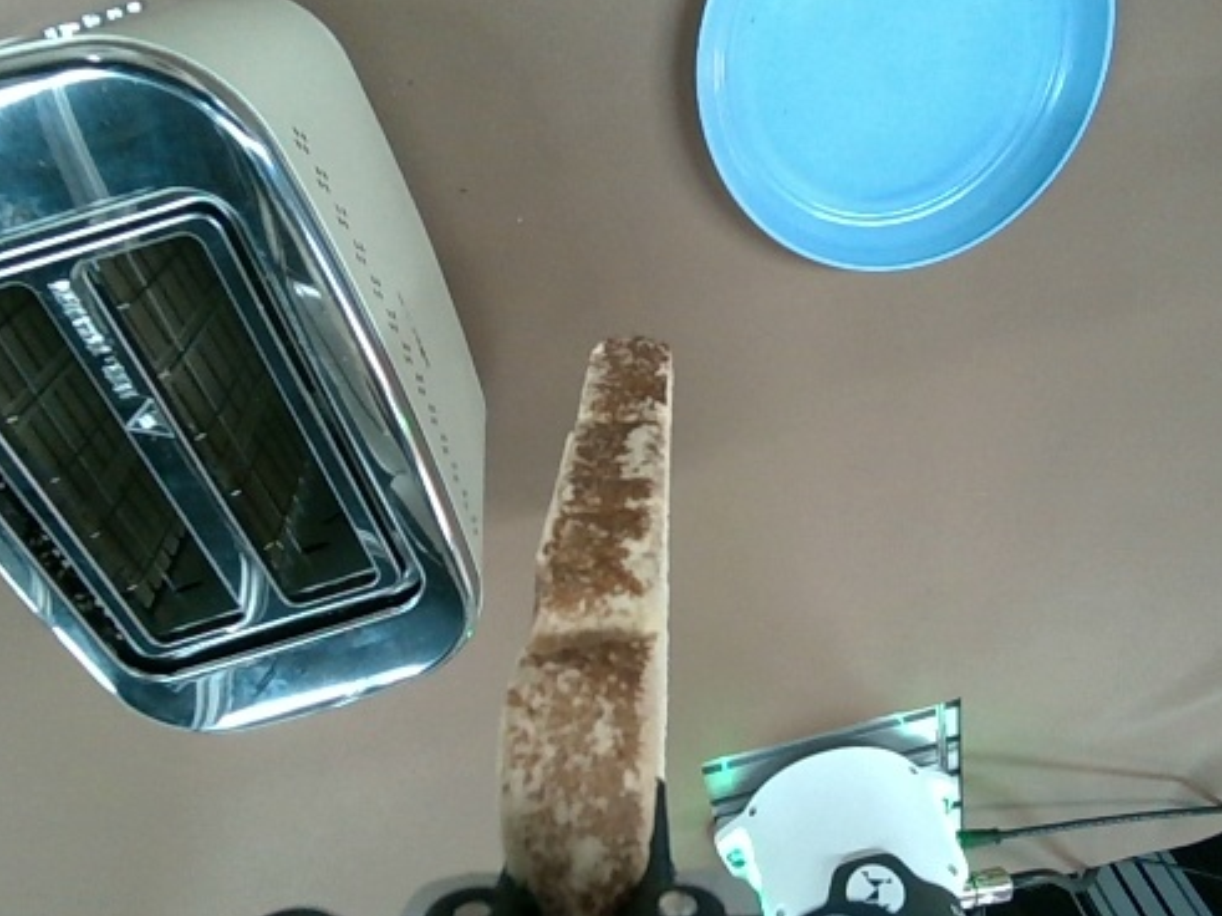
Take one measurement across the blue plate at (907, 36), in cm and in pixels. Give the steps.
True span ≈ 19.6 cm
Edge pixels: (700, 64), (1106, 64)
Span in the image = 1106 - 700 = 406 px
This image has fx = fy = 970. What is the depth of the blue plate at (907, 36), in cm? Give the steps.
Distance from the camera = focal length · true span / span in the image = 970 · 19.6 / 406 = 46.8 cm
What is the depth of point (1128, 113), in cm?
49.3
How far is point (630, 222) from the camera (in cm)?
48.3
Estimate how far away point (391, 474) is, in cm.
33.3
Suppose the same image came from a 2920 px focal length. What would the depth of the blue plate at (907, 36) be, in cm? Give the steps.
Distance from the camera = focal length · true span / span in the image = 2920 · 19.6 / 406 = 141.0 cm
